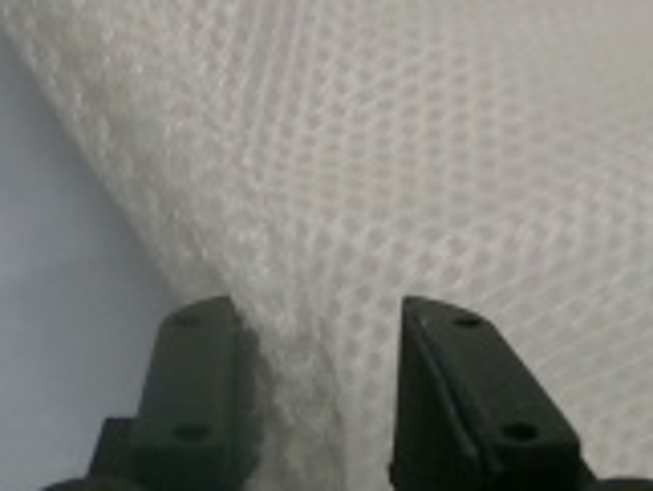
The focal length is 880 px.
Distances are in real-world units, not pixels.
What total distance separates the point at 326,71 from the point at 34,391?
8.2 cm

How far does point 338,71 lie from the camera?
17.2cm

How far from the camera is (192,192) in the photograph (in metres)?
0.117

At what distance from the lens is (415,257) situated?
15.7 centimetres

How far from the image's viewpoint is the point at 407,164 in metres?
0.167

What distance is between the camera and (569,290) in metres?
0.168

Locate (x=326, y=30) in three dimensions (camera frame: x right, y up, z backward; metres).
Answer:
(-0.001, 0.041, -0.174)

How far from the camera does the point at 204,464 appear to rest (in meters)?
0.071

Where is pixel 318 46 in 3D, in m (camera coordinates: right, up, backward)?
(-0.002, 0.037, -0.172)

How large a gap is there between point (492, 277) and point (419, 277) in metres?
0.016

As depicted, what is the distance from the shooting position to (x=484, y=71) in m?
0.184

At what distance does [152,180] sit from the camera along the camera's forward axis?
4.62 inches

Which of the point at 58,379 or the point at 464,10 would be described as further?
the point at 464,10

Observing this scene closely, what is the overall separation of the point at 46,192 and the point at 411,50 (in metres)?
0.081

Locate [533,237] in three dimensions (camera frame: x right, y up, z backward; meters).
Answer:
(0.038, 0.001, -0.169)

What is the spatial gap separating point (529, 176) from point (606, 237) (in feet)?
0.061

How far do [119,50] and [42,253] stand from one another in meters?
0.034

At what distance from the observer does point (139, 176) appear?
0.387 ft

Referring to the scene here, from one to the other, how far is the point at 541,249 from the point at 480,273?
0.048 feet
